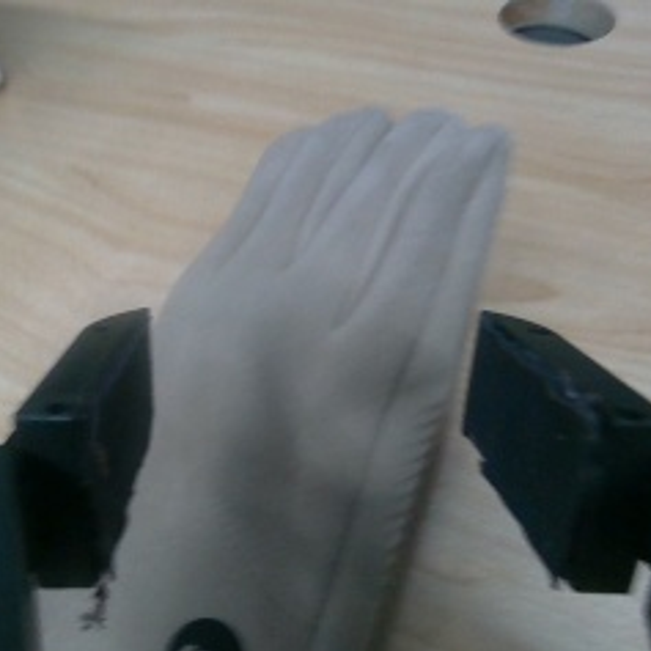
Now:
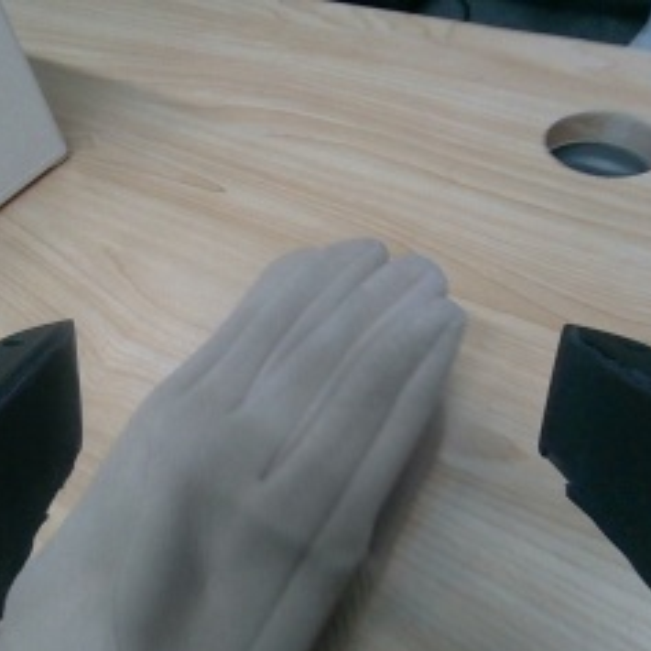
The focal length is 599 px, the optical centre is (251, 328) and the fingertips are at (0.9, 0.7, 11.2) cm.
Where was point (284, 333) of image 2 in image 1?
[317, 192]
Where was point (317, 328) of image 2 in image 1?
[354, 180]
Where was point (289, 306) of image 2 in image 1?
[307, 172]
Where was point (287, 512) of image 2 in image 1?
[372, 351]
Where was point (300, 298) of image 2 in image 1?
[320, 162]
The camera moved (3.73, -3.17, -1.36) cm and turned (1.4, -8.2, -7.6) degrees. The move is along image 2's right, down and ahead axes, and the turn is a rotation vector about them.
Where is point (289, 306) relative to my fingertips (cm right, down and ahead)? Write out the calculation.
Match in image 1: (307, 172)
Lens distortion: small
With the camera's turn undone = (307, 172) rotated by (-1.4, 8.2, 7.6) degrees = (414, 198)
Disparity in x = 414 − 289 = 125 px
Pixels from centre = 414 − 251 = 163 px
Depth = (focal length × move right − pixels from centre × move ahead) ÷ disparity = (599 × 3.73 − 163 × (-1.36)) ÷ 125 = (2234.27 − (-221.68)) ÷ 125 = 2455.95 ÷ 125 = 19.6 cm
Right of the camera = (x − centre x) × depth ÷ focal length = (289 − 251) × 19.6 ÷ 599 = 1.2 cm
Down from the camera = (y − centre y) × depth ÷ focal length = (306 − 328) × 19.6 ÷ 599 = -0.7 cm
Offset = (right, down, depth) − fingertips = (1.2, -0.7, 19.6) − (0.9, 0.7, 11.2) = (0.3, -1.4, 8.4) cm
Would the fingertips close on that exact spot? no
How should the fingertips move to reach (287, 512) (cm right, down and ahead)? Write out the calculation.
Match in image 1: (372, 351)
Lens distortion: small
With the camera's turn undone = (372, 351) rotated by (-1.4, 8.2, 7.6) degrees = (459, 389)
Disparity in x = 459 − 287 = 172 px
Pixels from centre = 459 − 251 = 208 px
Depth = (focal length × move right − pixels from centre × move ahead) ÷ disparity = (599 × 3.73 − 208 × (-1.36)) ÷ 172 = (2234.27 − (-282.88)) ÷ 172 = 2517.15 ÷ 172 = 14.6 cm
Right of the camera = (x − centre x) × depth ÷ focal length = (287 − 251) × 14.6 ÷ 599 = 0.9 cm
Down from the camera = (y − centre y) × depth ÷ focal length = (512 − 328) × 14.6 ÷ 599 = 4.5 cm
Offset = (right, down, depth) − fingertips = (0.9, 4.5, 14.6) − (0.9, 0.7, 11.2) = (0.0, 3.8, 3.4) cm
Would the fingertips close on that exact spot? no
